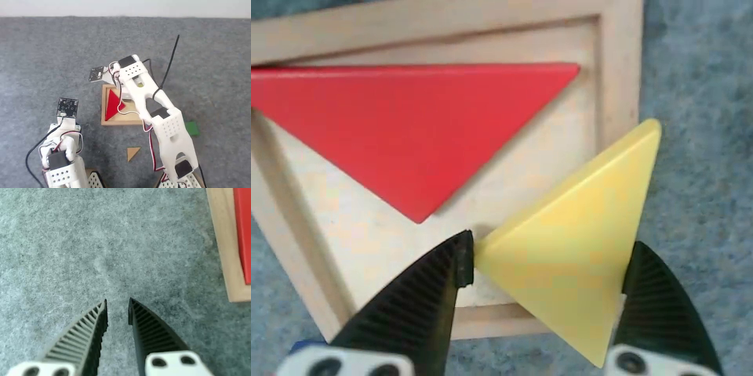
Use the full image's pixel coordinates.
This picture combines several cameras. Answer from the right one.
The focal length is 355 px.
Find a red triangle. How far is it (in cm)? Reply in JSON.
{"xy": [416, 126], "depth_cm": 11.5}
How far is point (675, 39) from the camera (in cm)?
10.4
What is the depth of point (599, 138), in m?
0.120
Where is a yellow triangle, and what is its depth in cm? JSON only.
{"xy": [572, 244], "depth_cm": 11.1}
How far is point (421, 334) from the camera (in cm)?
8.4
